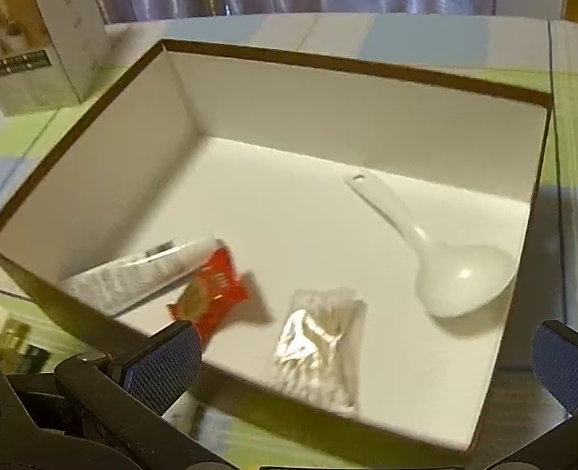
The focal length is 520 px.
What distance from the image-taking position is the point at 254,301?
1.311ft

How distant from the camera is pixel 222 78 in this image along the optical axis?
449 mm

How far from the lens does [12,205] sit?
35.1 centimetres

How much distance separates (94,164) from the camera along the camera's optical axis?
41.9 cm

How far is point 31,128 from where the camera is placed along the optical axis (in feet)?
1.99

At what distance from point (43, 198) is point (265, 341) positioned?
202mm

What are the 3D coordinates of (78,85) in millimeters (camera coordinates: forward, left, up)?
(610, 272, 183)

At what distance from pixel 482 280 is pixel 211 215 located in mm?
239

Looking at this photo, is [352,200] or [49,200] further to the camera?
[352,200]

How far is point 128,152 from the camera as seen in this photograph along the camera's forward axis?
17.90 inches

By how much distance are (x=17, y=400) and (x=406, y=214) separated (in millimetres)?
366

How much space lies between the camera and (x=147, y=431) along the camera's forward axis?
0.07 m

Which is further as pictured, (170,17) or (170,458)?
(170,17)

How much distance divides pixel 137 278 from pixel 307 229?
14.5cm

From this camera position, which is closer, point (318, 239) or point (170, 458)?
point (170, 458)

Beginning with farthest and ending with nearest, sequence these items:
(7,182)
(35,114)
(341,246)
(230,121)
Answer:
(35,114) → (7,182) → (230,121) → (341,246)

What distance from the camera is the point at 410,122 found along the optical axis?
392mm

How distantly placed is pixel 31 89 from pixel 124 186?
26.6 cm

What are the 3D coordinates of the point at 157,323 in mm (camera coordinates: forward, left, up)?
(402, 104, -70)

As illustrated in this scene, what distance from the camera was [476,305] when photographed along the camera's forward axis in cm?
32.4

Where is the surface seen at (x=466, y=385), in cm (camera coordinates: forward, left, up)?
(32.5, -11.5, -10.2)

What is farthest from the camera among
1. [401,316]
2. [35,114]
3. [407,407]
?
[35,114]

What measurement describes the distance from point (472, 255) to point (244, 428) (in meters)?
0.20
